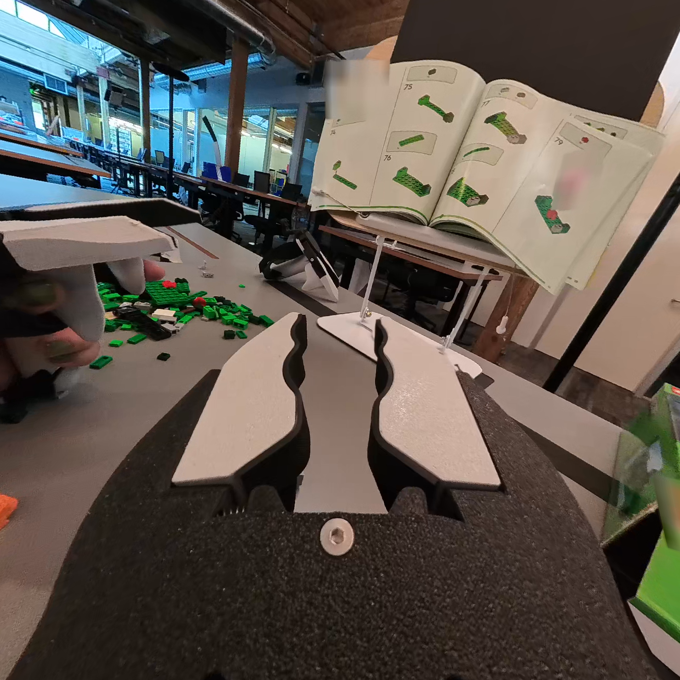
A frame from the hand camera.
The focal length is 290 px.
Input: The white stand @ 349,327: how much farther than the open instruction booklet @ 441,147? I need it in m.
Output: about 0.125 m
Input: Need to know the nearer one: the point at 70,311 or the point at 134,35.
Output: the point at 70,311
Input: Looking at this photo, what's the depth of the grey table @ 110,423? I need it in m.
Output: about 0.192 m
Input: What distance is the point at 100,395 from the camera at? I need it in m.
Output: about 0.211 m
